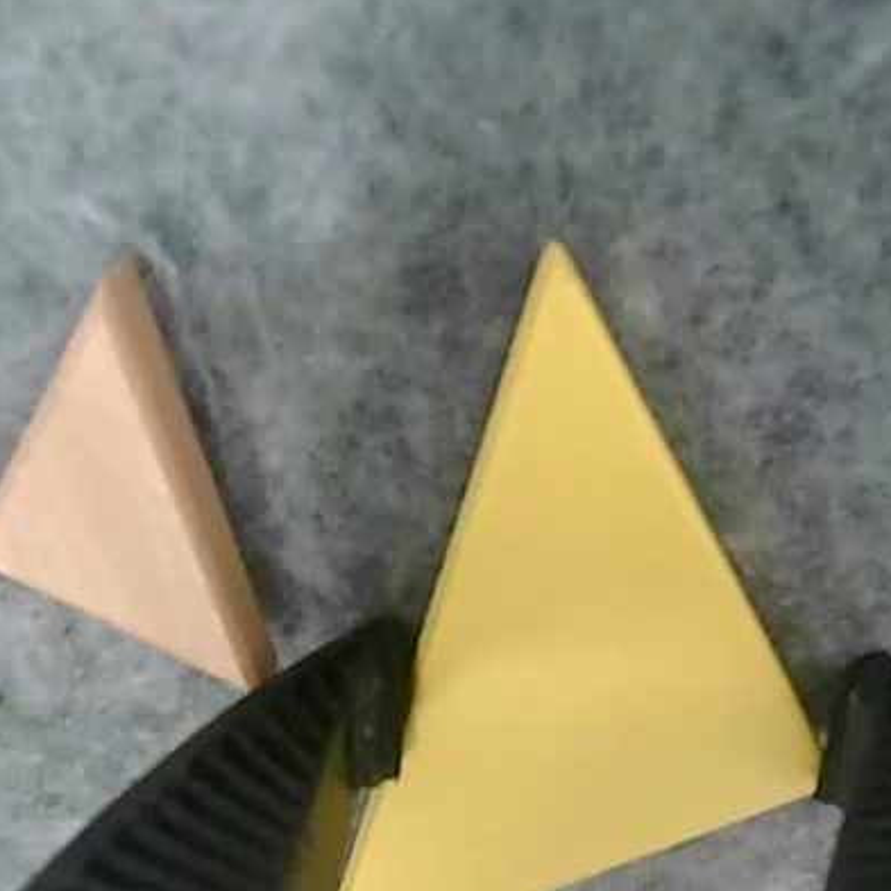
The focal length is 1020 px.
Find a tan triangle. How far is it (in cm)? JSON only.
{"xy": [105, 518], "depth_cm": 10.5}
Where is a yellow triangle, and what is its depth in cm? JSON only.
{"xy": [608, 713], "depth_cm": 11.1}
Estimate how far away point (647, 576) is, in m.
0.10
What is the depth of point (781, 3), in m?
0.08
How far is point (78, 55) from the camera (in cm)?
8.5
